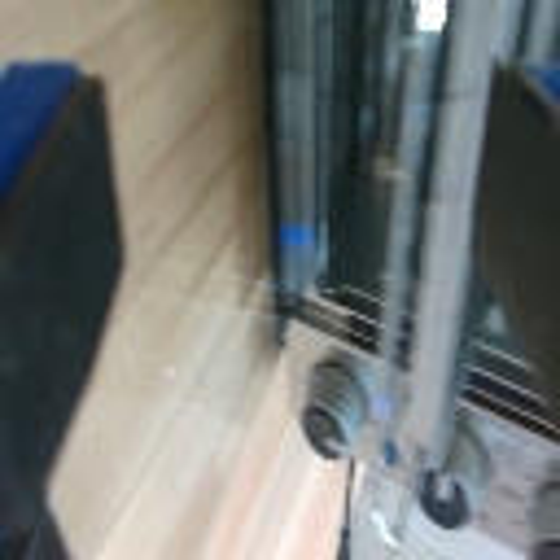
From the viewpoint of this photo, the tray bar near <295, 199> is 11 inches away.
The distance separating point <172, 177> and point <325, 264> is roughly 4 inches.
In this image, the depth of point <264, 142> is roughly 11 inches.
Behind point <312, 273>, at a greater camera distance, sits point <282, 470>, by 5 inches.
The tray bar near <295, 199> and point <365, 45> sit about 3 inches from each other.
